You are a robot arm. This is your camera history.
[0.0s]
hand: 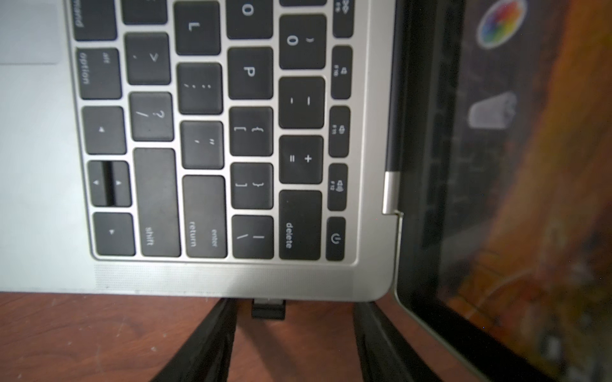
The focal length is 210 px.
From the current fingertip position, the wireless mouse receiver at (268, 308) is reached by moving 1 centimetre to the left, 1 centimetre up and 0 centimetres back.
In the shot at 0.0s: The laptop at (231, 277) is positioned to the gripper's left.
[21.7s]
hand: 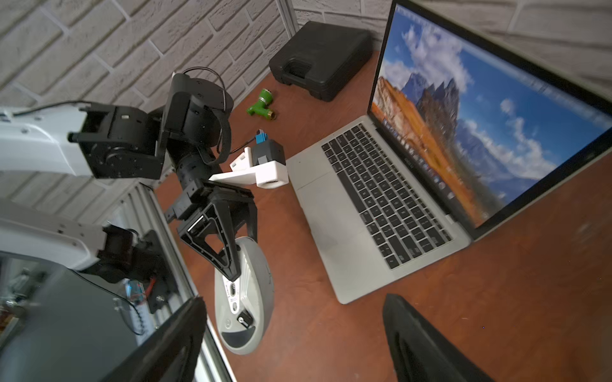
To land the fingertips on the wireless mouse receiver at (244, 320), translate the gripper 5 centimetres to the left, 11 centimetres down and 7 centimetres forward.
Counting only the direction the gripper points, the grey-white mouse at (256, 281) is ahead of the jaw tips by 9 centimetres.
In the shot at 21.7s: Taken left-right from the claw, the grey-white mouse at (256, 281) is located 4 centimetres to the left.
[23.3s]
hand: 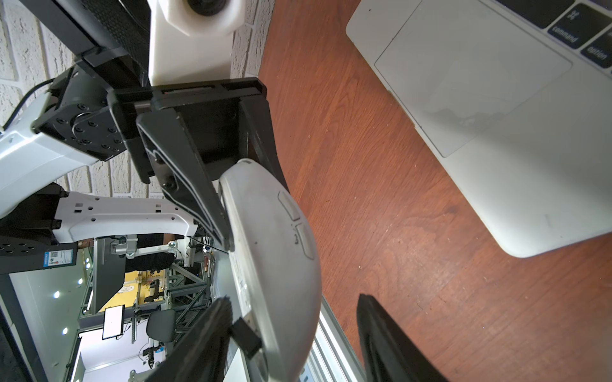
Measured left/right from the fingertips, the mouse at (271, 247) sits 1 centimetre to the left.
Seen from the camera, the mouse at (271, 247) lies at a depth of 9 centimetres.
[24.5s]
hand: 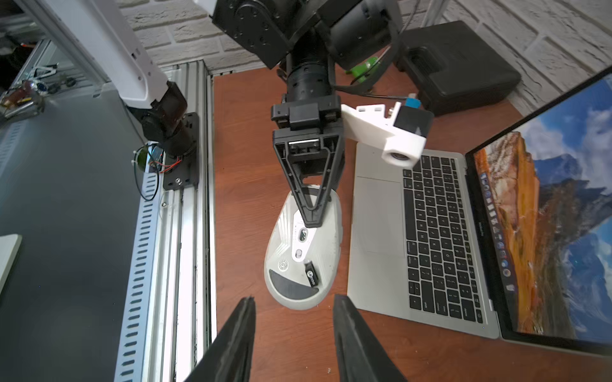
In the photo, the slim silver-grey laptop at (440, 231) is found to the right of the gripper.
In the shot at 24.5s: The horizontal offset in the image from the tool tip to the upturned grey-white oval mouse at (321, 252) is 2 centimetres to the right.
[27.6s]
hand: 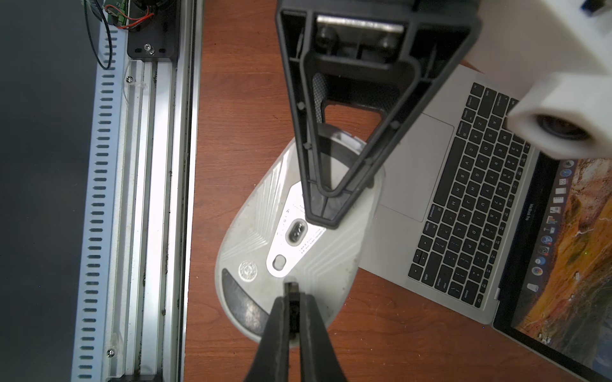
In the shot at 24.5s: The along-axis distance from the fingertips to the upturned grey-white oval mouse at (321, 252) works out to 8 centimetres.
